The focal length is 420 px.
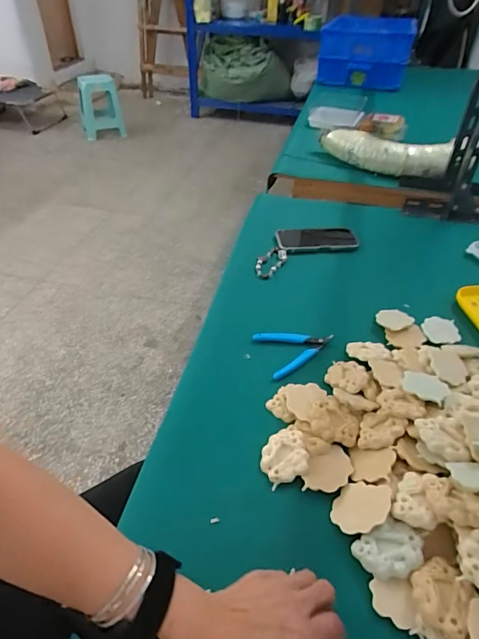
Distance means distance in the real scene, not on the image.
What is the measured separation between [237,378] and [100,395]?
3.363ft

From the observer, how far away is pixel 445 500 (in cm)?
41.0

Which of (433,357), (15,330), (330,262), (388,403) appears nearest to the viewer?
(388,403)

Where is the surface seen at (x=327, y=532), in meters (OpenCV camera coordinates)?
(0.095, 0.228, 0.446)

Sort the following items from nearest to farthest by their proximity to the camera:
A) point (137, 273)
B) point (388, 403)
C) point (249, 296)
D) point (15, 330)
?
point (388, 403) → point (249, 296) → point (15, 330) → point (137, 273)

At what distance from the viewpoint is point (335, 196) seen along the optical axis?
119.7 centimetres

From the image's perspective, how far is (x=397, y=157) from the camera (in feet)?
3.736

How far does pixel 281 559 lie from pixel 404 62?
6.765 feet

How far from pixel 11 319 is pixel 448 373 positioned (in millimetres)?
1776

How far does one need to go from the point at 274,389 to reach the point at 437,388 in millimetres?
212

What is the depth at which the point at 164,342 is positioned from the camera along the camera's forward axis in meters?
1.690

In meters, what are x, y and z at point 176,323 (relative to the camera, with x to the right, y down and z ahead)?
(-0.266, 0.017, 1.759)

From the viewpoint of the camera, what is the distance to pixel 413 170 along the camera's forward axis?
1.122 metres

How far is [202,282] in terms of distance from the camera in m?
1.969

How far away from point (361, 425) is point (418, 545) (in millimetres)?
144

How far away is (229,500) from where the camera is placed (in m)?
0.470

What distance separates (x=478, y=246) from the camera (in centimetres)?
85.3

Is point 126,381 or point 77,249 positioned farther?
point 77,249

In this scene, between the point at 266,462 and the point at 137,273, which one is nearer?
the point at 266,462

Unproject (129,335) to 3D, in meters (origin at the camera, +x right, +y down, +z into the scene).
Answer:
(-0.449, 0.067, 1.704)

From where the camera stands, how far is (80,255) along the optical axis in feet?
6.999

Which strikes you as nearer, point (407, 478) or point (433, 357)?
point (407, 478)

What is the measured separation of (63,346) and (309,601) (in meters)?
1.544
